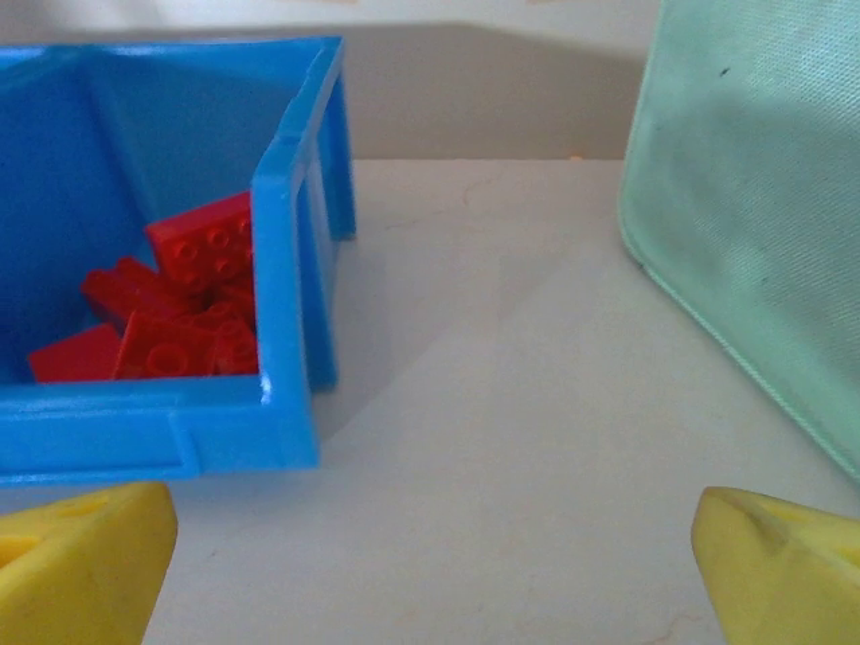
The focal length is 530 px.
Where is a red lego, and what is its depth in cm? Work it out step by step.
Location: (202, 245)
Edges: (196, 208), (222, 282)
Size in pixels = √((222 - 196)² + (282 - 208)²) = 78 px
Actual size ≈ 3.6 cm
Depth = focal length × actual size / size in pixels = 530 × 3.6 / 78 = 24.5 cm
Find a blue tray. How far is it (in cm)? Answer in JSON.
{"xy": [126, 135], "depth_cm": 31.2}
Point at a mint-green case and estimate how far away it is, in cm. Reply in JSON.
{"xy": [739, 204], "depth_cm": 22.6}
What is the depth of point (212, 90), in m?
0.304
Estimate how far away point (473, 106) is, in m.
0.456
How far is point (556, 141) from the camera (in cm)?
47.1
